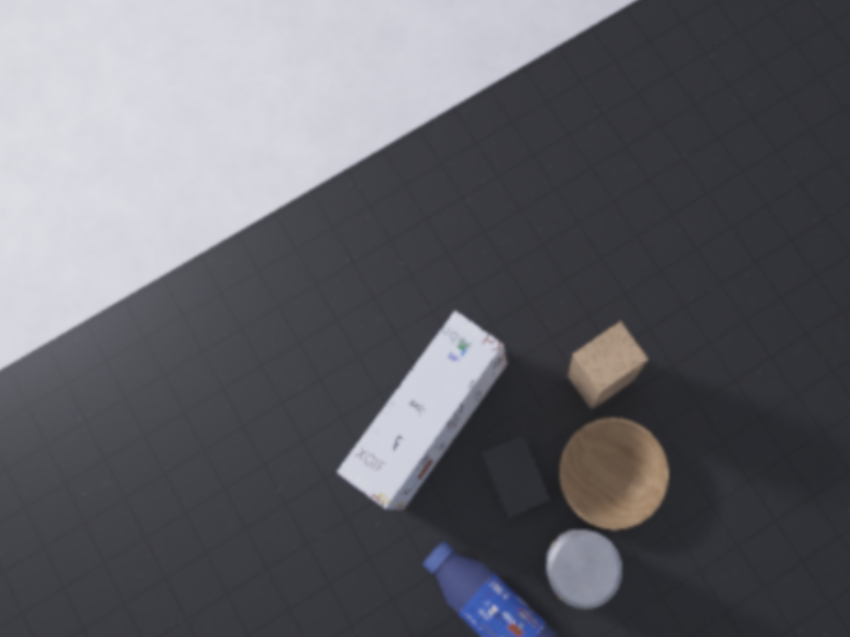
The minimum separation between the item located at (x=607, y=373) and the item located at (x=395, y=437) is 65 millimeters.
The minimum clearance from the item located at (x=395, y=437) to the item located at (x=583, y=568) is 143 millimeters.
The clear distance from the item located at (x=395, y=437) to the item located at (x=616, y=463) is 99 millimeters.
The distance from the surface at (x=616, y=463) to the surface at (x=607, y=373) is 167 millimeters.
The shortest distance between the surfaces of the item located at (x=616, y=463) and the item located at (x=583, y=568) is 7 millimeters.
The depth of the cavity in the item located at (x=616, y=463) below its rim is 36 millimeters.
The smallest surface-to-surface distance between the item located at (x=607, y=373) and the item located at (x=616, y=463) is 15 millimeters.
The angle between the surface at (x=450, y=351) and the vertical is 90 deg.
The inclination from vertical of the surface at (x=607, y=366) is 90 deg.
